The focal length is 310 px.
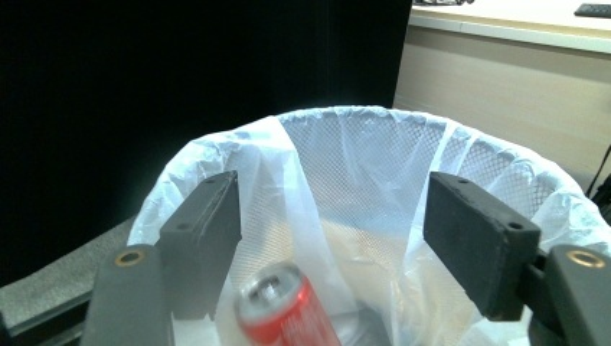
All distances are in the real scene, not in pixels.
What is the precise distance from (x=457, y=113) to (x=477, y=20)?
0.411 metres

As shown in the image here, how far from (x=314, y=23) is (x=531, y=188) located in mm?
1031

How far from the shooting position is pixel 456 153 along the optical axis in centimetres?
22.4

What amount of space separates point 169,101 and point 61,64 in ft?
1.116

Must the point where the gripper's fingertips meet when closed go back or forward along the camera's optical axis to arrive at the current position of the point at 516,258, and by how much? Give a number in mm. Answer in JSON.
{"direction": "back", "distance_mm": 40}

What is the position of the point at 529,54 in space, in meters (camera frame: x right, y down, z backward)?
(0.842, -0.444, -1.164)

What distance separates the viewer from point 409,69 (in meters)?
1.576

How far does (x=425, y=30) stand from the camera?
142.2cm

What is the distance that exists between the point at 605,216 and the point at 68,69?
4.957 ft

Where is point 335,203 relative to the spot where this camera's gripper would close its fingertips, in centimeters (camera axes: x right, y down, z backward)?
(1.9, 2.3, -18.1)

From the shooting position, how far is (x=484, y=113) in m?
1.397

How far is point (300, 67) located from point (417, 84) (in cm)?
68.0

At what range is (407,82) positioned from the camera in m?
1.627

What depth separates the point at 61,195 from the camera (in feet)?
3.410

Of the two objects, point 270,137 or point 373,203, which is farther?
point 373,203

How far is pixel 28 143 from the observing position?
90.6 cm

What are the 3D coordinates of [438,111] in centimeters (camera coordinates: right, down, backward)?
(67.2, -30.5, -156.8)

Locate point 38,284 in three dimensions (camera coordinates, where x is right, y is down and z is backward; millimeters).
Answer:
(-946, 398, -1103)

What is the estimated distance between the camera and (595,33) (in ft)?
3.310

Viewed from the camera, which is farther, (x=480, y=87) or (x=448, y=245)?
(x=480, y=87)

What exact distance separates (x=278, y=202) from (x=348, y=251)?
0.300 feet

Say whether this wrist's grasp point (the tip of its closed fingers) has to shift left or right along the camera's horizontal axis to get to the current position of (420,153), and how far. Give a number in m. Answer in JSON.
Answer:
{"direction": "right", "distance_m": 0.081}

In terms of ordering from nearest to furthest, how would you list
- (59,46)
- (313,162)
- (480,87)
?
(313,162) < (59,46) < (480,87)

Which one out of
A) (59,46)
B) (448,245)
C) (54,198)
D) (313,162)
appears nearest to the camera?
(448,245)

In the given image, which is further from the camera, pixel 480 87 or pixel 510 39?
pixel 480 87

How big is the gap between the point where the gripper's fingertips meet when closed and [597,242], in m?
0.115

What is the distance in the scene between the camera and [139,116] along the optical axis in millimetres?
1104
